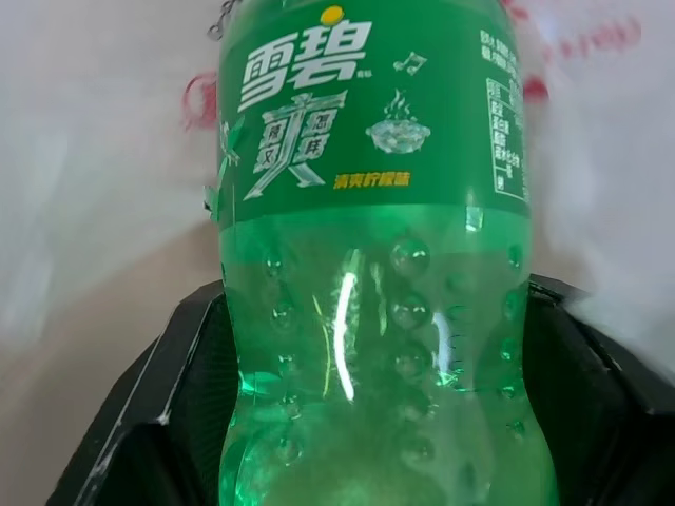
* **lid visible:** No.
* **green soda bottle position in the image:** (369, 265)
